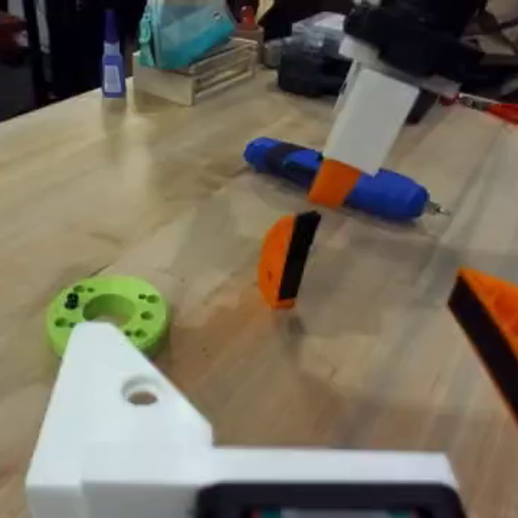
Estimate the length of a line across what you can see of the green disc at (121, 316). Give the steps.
Actual size ≈ 8.7 cm
Endpoints: (46, 316), (167, 316)
Apparent size = 167 − 46 = 121 px
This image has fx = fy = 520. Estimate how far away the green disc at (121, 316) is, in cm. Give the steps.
Distance = focal length × actual size ÷ apparent size = 520 × 8.7 ÷ 121 = 37.4 cm
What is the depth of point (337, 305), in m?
0.439
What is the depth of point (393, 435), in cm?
34.2
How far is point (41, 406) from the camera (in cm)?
34.2
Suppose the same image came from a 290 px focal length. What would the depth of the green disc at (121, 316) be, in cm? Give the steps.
Distance = focal length × actual size ÷ apparent size = 290 × 8.7 ÷ 121 = 20.9 cm
